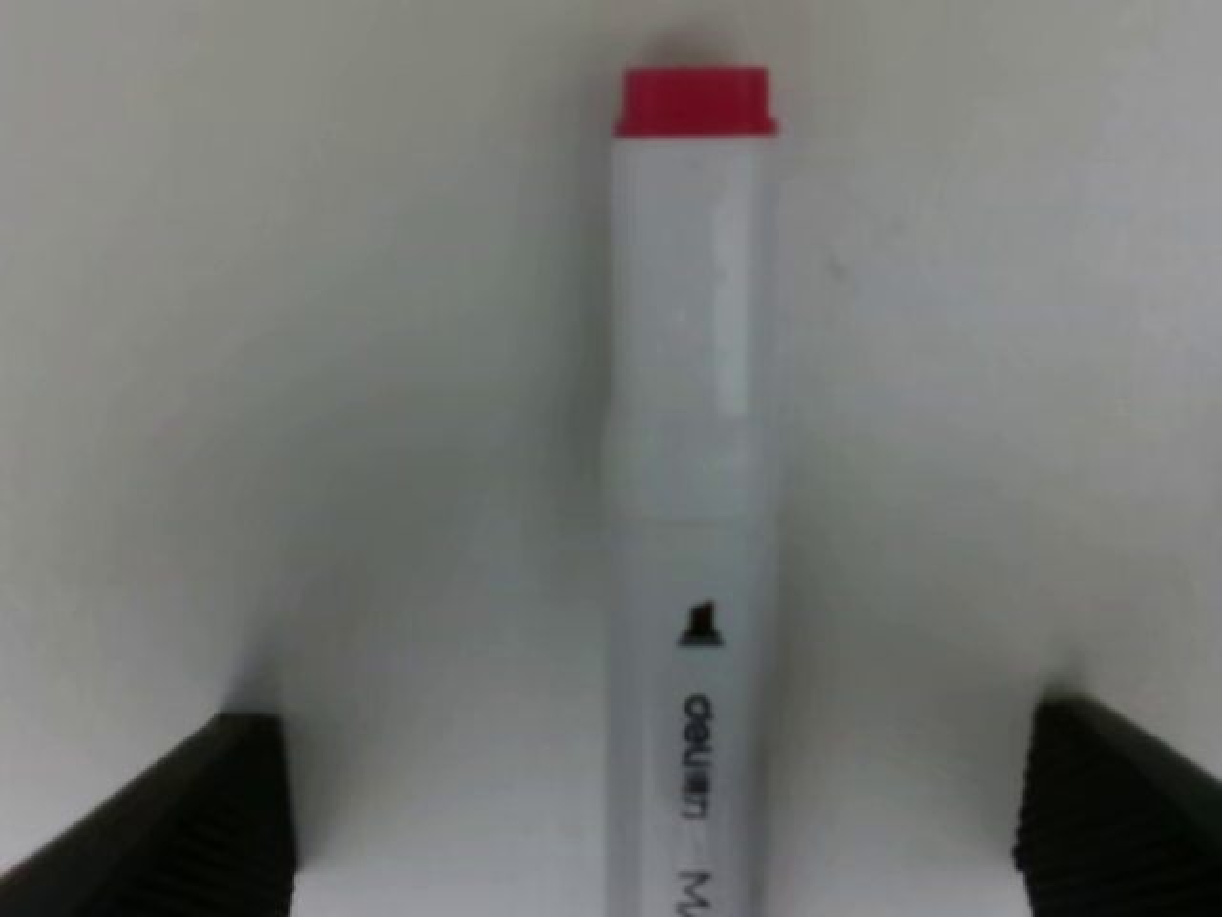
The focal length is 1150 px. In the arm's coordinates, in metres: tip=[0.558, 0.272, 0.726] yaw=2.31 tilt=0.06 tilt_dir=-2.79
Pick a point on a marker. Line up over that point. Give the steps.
Marker: at (692, 476)
Spot straight below the gripper: (653, 749)
Offset right in the image ≈ 0.003 m
Offset up in the image ≈ 0.036 m
Image right, in the arm's axes = (cos(yaw), sin(yaw)) = (cos(2.31), sin(2.31)) = (-0.674, 0.739)
Image up, in the arm's axes = (-sin(yaw), cos(yaw)) = (-0.739, -0.674)
Move = offset right * image right + offset up * image up = 0.003 * (-0.674, 0.739) + 0.036 * (-0.739, -0.674) = (-0.029, -0.022) m
Goal = tip + move = (0.558, 0.272) + (-0.029, -0.022) = (0.529, 0.250) m
Length of the move = sqrt((-0.029)^2 + (-0.022)^2) = 0.036 m
Already lined up (within 0.02 m)? 0.036 >= 0.02, so no
